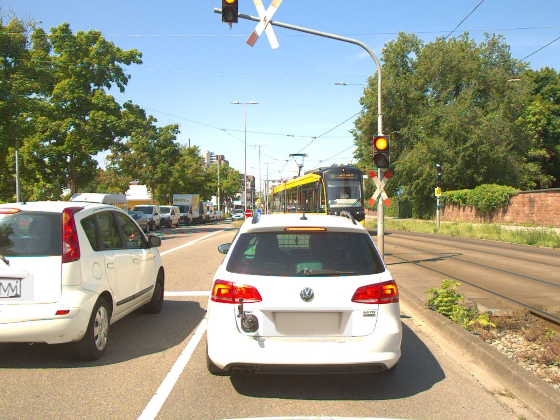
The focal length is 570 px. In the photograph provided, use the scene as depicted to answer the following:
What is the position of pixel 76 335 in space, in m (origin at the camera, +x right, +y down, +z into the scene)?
(-1.89, 1.11, 5.31)

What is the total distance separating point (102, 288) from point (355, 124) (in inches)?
2192

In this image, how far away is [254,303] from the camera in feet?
15.4

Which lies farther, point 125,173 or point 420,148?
point 420,148

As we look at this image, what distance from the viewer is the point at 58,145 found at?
3701 cm

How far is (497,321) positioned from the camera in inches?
288

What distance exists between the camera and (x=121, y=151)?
129ft

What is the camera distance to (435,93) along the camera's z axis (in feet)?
177

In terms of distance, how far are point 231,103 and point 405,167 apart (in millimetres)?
17184

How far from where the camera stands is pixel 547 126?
241ft

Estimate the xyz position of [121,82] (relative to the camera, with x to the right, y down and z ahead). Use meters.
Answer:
(-9.68, -7.47, 34.87)

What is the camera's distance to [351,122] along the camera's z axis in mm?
59448

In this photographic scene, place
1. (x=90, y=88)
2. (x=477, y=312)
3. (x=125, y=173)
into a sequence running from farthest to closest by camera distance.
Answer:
1. (x=125, y=173)
2. (x=90, y=88)
3. (x=477, y=312)

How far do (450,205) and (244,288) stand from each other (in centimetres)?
4619

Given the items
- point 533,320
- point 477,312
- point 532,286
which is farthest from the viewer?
point 532,286

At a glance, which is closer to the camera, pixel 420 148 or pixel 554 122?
pixel 420 148

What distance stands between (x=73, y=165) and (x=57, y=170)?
6.40 ft

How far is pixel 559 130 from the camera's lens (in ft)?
248

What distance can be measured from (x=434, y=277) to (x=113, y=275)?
697cm

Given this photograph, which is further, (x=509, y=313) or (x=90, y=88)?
(x=90, y=88)

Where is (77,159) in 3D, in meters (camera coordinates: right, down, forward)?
(-11.95, -2.88, 33.74)

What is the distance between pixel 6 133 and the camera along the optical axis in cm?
2415

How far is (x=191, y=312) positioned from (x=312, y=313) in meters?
4.27
